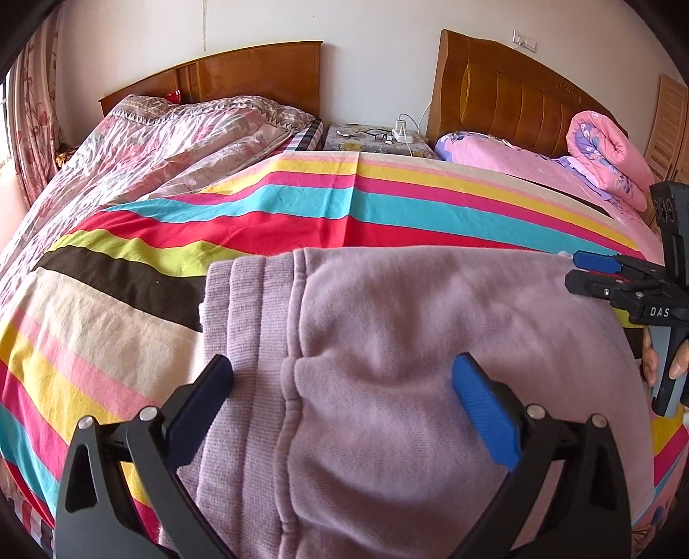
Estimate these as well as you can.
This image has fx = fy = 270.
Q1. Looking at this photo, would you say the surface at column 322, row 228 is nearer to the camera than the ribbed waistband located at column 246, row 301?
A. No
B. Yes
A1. A

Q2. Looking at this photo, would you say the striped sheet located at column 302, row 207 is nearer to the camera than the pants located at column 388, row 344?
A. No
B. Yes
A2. A

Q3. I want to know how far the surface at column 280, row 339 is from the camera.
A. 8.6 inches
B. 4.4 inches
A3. B

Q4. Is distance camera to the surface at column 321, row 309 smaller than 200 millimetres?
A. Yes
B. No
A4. A

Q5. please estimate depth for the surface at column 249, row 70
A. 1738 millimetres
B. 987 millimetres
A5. B

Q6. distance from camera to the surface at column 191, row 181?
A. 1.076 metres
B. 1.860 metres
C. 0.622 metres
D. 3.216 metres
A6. C

